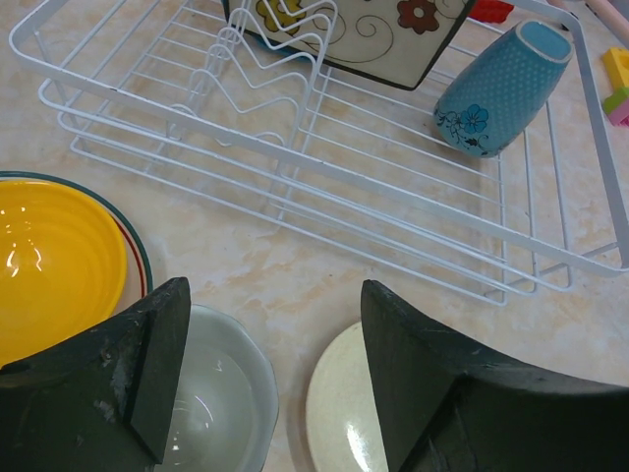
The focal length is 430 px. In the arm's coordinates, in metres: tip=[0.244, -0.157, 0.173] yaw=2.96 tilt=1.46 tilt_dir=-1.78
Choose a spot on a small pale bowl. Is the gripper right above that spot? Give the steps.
Small pale bowl: pixel (211, 451)
Going straight down, the gripper lands at: (250, 336)
Offset right in the picture ≈ -0.005 m
Offset up in the picture ≈ -0.034 m
Picture right, in the arm's axes = (cos(yaw), sin(yaw)) = (cos(2.96), sin(2.96)) = (-0.984, 0.181)
Picture up, in the arm's axes = (-sin(yaw), cos(yaw)) = (-0.181, -0.984)
Move = offset right × picture right + offset up × picture up = -0.005 × (-0.984, 0.181) + (-0.034) × (-0.181, -0.984) = (0.011, 0.033) m
Target = tip + move = (0.244, -0.157) + (0.011, 0.033) = (0.255, -0.124) m
Length of the move = √(0.011² + 0.033²) = 0.035 m
Lined up (within 0.02 m)? 0.035 ≥ 0.02, so no
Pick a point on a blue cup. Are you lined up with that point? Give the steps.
Blue cup: pixel (492, 100)
Going straight down, the gripper lands at: (250, 336)
Offset right in the picture ≈ 0.214 m
Offset up in the picture ≈ 0.237 m
Picture right, in the arm's axes = (cos(yaw), sin(yaw)) = (cos(2.96), sin(2.96)) = (-0.984, 0.181)
Picture up, in the arm's axes = (-sin(yaw), cos(yaw)) = (-0.181, -0.984)
Move = offset right × picture right + offset up × picture up = 0.214 × (-0.984, 0.181) + 0.237 × (-0.181, -0.984) = (-0.253, -0.194) m
Target = tip + move = (0.244, -0.157) + (-0.253, -0.194) = (-0.009, -0.351) m
Length of the move = √((-0.253)² + (-0.194)²) = 0.319 m
Lined up (within 0.02 m)? 0.319 ≥ 0.02, so no
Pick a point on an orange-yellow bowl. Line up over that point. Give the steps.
Orange-yellow bowl: pixel (0, 277)
Going straight down, the gripper lands at: (250, 336)
Offset right in the picture ≈ -0.140 m
Offset up in the picture ≈ 0.052 m
Picture right, in the arm's axes = (cos(yaw), sin(yaw)) = (cos(2.96), sin(2.96)) = (-0.984, 0.181)
Picture up, in the arm's axes = (-sin(yaw), cos(yaw)) = (-0.181, -0.984)
Move = offset right × picture right + offset up × picture up = -0.140 × (-0.984, 0.181) + 0.052 × (-0.181, -0.984) = (0.128, -0.077) m
Target = tip + move = (0.244, -0.157) + (0.128, -0.077) = (0.372, -0.234) m
Length of the move = √(0.128² + (-0.077)²) = 0.149 m
Lined up to begin with (within 0.02 m)? 0.149 ≥ 0.02, so no
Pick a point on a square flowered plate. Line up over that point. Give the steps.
Square flowered plate: pixel (394, 33)
Going straight down, the gripper lands at: (250, 336)
Offset right in the picture ≈ 0.128 m
Offset up in the picture ≈ 0.301 m
Picture right, in the arm's axes = (cos(yaw), sin(yaw)) = (cos(2.96), sin(2.96)) = (-0.984, 0.181)
Picture up, in the arm's axes = (-sin(yaw), cos(yaw)) = (-0.181, -0.984)
Move = offset right × picture right + offset up × picture up = 0.128 × (-0.984, 0.181) + 0.301 × (-0.181, -0.984) = (-0.180, -0.273) m
Target = tip + move = (0.244, -0.157) + (-0.180, -0.273) = (0.064, -0.430) m
Length of the move = √((-0.180)² + (-0.273)²) = 0.327 m
Lined up to begin with (within 0.02 m)? 0.327 ≥ 0.02, so no
